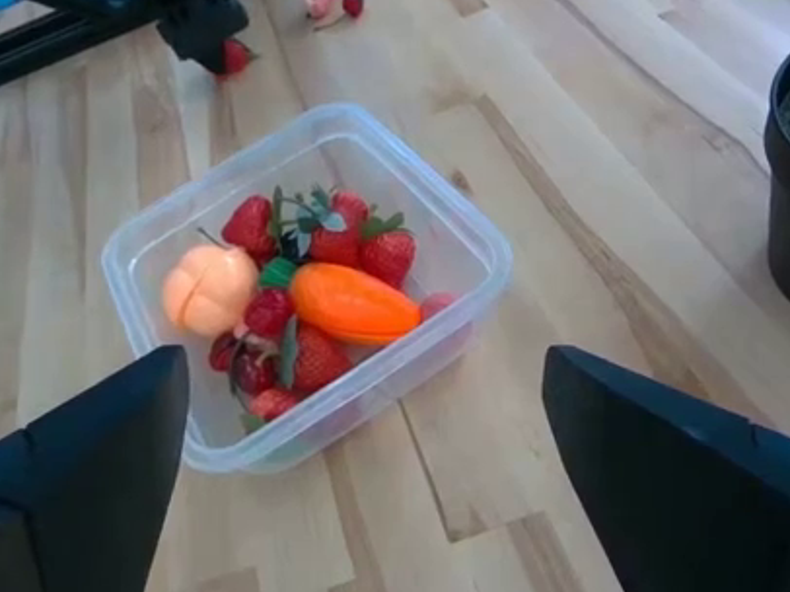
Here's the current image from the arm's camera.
If a divider is placed between the peach-orange fruit at (207, 283) and the orange carrot, on which side of it in the image does the peach-orange fruit at (207, 283) end up, left or right?
Answer:
left
As a shutter curtain closes across the frame starting from the right, which is hidden last, the orange carrot or the peach-orange fruit at (207, 283)?
Answer:
the peach-orange fruit
